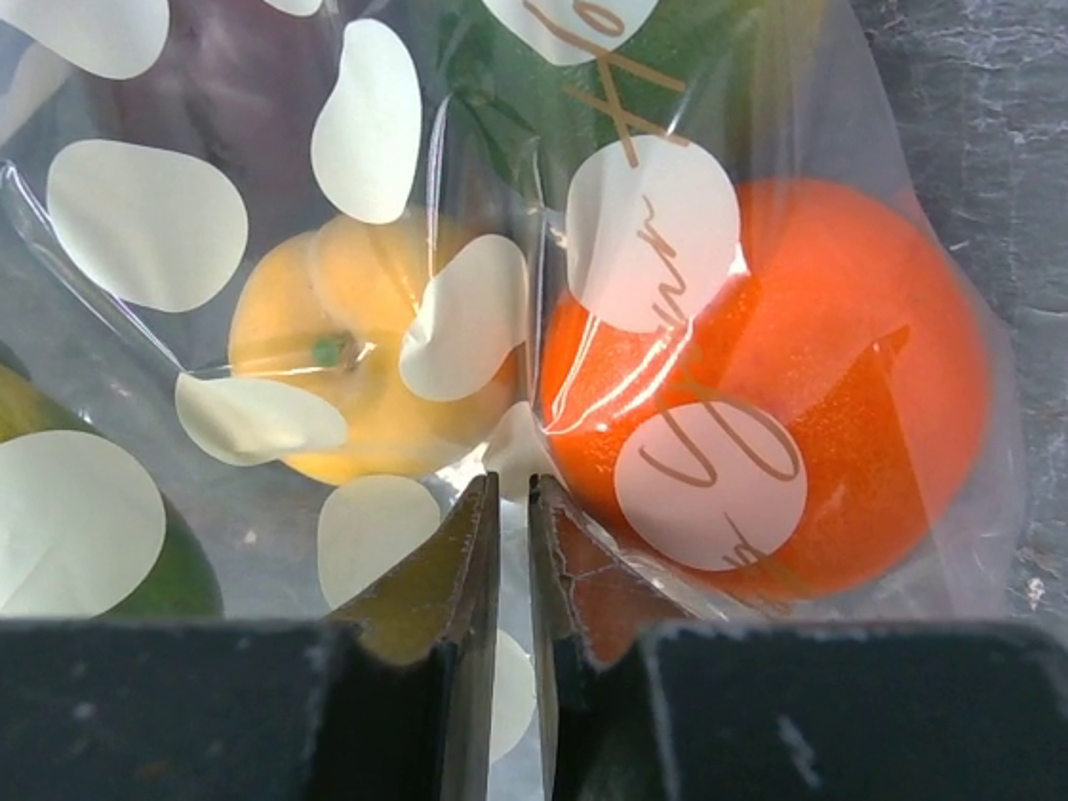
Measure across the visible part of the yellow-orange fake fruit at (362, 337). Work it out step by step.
Physical span ≈ 4.8 cm
Opposite edges: (324, 226), (409, 474)
Apparent span = √((409 − 324)² + (474 − 226)²) = 262 px
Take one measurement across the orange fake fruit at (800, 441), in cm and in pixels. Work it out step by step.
Physical span ≈ 5.4 cm
Opposite edges: (713, 300), (883, 574)
Apparent span = √((883 − 713)² + (574 − 300)²) = 322 px
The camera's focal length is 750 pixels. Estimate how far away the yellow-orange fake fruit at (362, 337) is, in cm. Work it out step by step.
Distance from the camera = focal length × physical span ÷ apparent span = 750 × 4.8 ÷ 262 = 13.7 cm
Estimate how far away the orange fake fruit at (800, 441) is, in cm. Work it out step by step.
Distance from the camera = focal length × physical span ÷ apparent span = 750 × 5.4 ÷ 322 = 12.6 cm
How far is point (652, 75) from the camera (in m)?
0.118
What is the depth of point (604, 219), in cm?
11.9
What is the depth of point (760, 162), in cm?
12.2
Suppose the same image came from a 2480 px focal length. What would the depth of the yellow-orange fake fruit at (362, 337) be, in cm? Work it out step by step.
Distance from the camera = focal length × physical span ÷ apparent span = 2480 × 4.8 ÷ 262 = 45.4 cm
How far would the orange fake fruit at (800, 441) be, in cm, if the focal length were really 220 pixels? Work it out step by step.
Distance from the camera = focal length × physical span ÷ apparent span = 220 × 5.4 ÷ 322 = 3.7 cm
